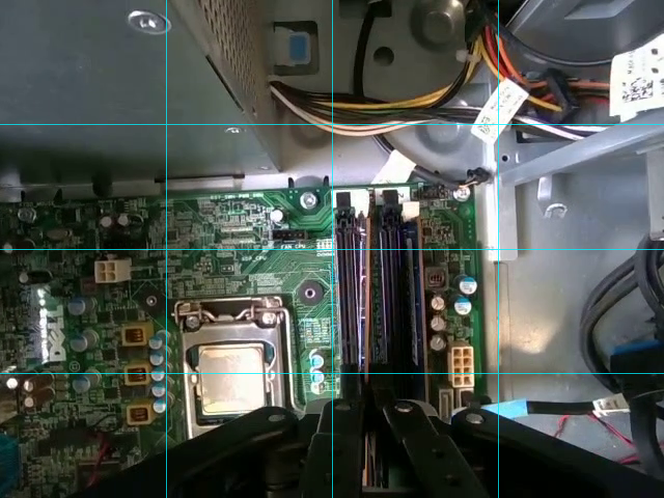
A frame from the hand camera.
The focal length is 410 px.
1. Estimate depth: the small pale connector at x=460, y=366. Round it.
7 in
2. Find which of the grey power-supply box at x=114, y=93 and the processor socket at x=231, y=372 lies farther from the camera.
the processor socket
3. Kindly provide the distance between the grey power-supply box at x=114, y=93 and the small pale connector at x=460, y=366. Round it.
7 in
